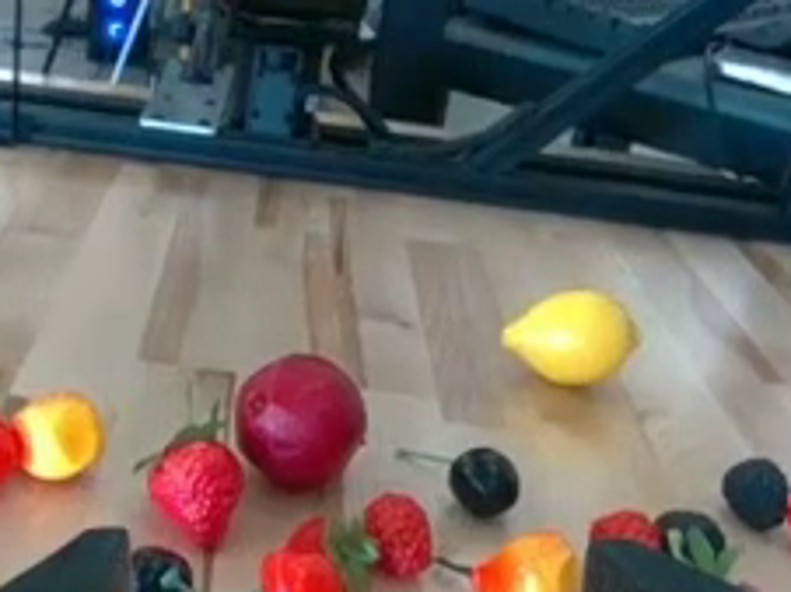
> How wide does the fruit measure? No need to be exact.
I'd estimate 0.05 metres.
> The fruit is how far from the camera? No need to be exact.
The fruit sits about 0.40 metres away.
